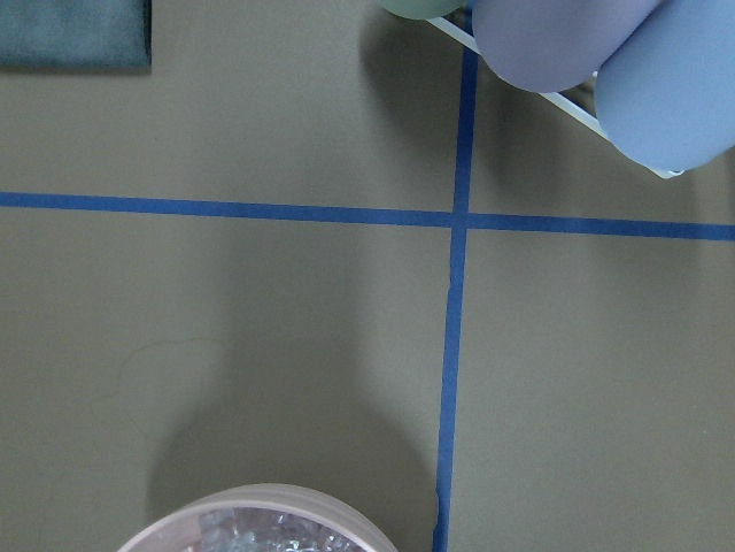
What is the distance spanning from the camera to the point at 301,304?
0.360 m

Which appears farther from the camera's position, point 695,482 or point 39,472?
point 39,472

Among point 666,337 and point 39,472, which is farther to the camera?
point 39,472

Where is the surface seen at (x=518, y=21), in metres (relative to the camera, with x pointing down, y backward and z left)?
(-0.118, -0.248, -0.070)

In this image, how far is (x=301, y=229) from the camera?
359mm

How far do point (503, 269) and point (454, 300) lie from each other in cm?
3.8

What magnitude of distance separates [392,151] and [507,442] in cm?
20.7

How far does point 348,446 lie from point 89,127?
0.934 ft

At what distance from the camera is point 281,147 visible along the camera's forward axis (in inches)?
14.11

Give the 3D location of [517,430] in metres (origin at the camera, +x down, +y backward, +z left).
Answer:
(0.103, -0.351, -0.098)

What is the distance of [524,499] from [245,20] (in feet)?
1.216

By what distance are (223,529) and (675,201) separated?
0.354 metres

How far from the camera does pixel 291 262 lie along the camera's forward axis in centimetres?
36.0

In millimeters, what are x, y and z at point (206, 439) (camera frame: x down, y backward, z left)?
(115, -368, 113)

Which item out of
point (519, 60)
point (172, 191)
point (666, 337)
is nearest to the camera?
point (519, 60)

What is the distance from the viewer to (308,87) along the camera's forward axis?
0.356 meters

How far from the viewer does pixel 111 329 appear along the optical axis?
1.221 ft

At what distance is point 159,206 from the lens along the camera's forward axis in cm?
36.6

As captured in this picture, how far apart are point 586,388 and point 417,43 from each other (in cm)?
25.1

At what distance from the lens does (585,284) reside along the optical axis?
34.4 cm

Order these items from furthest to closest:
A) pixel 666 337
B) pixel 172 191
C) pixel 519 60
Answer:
pixel 172 191 > pixel 666 337 > pixel 519 60

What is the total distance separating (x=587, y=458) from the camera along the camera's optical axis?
34.7cm
